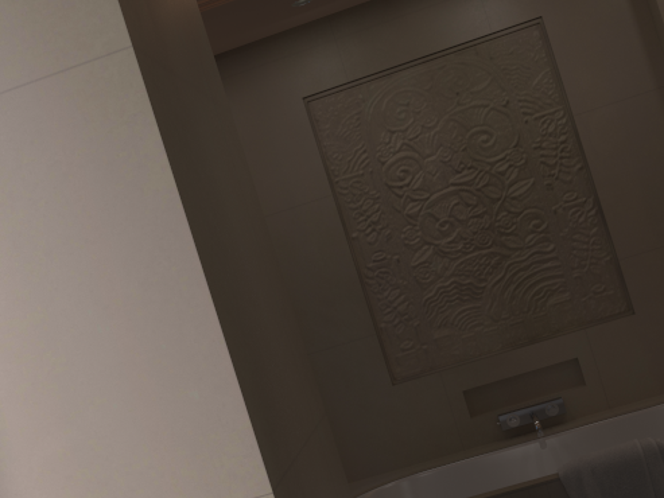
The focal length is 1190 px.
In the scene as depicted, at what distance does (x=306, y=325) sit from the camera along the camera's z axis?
5.29m

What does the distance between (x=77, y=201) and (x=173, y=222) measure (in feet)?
0.45

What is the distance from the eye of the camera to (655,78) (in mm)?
5163

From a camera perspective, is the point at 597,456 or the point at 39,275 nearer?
the point at 39,275

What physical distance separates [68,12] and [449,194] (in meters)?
3.74

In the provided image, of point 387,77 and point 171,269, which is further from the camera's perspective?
point 387,77

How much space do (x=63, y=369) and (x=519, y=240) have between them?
12.5 ft

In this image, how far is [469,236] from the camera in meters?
5.26

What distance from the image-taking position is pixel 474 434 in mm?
5222

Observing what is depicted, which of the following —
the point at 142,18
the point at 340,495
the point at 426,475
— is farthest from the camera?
the point at 426,475

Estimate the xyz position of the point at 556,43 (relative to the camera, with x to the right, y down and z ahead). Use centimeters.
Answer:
(95, -87, 520)

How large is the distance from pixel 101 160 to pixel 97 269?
149mm

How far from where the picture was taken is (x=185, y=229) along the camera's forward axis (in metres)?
1.61

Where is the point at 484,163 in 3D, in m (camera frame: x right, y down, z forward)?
(0.65, -0.37, 5.25)

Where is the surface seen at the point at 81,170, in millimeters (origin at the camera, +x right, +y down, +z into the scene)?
(-342, -108, 1620)

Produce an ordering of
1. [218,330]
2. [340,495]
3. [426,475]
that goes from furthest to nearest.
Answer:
[426,475] → [340,495] → [218,330]

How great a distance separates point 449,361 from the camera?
17.2ft

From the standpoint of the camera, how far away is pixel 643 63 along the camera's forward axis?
5.17 metres

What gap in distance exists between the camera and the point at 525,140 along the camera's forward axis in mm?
5235

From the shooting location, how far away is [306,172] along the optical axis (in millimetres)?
5285

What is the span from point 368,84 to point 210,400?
3.81 metres

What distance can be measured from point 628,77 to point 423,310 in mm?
1300

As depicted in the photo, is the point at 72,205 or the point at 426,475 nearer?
the point at 72,205
